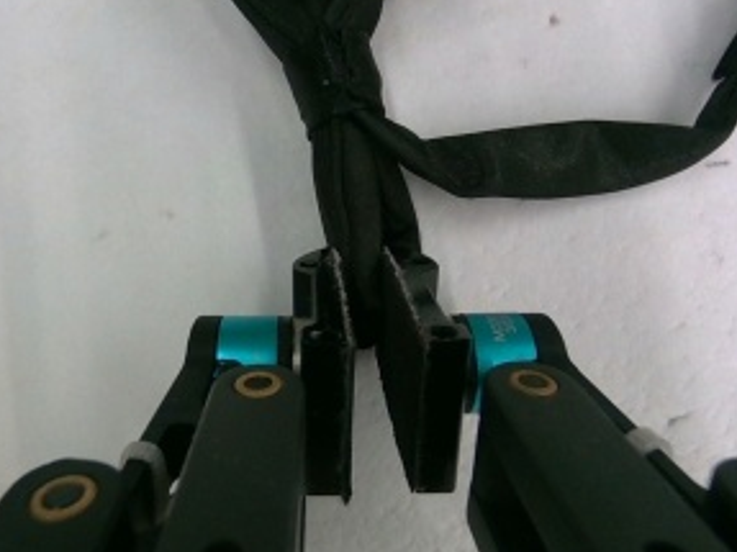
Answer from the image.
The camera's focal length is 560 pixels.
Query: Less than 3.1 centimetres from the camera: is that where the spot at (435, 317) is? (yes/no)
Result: No
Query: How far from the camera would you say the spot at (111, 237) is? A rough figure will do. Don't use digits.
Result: Eleven centimetres
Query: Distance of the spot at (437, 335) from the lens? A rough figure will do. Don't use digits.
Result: Seven centimetres
